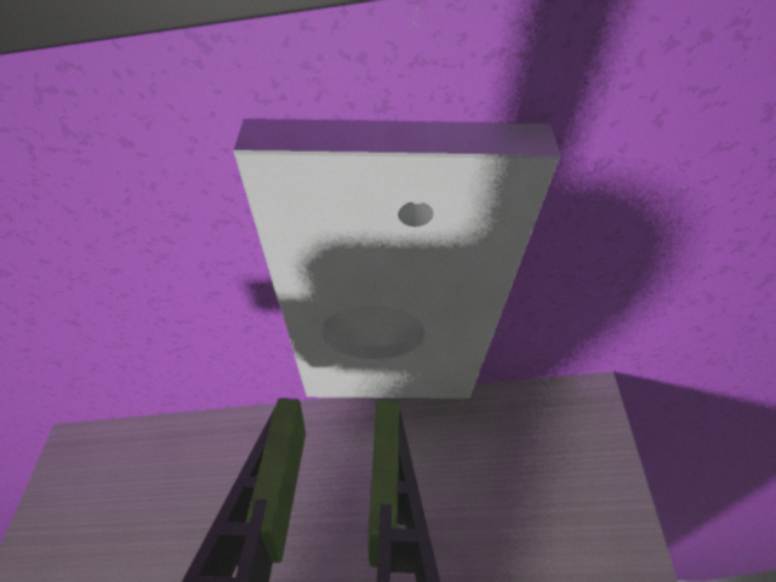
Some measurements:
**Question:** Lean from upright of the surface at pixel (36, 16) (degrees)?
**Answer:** 90

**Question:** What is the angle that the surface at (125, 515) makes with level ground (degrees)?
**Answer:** 90

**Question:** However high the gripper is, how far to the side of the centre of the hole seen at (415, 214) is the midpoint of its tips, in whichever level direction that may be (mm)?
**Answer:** 64

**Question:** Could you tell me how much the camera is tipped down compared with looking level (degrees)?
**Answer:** 36

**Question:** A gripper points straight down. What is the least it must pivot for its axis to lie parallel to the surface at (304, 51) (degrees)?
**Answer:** 90

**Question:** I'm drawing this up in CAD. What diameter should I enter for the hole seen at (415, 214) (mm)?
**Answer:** 8

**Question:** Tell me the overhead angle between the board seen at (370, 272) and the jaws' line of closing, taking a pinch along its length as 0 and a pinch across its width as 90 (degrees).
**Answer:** 89

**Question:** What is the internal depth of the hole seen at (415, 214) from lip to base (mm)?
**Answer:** 7

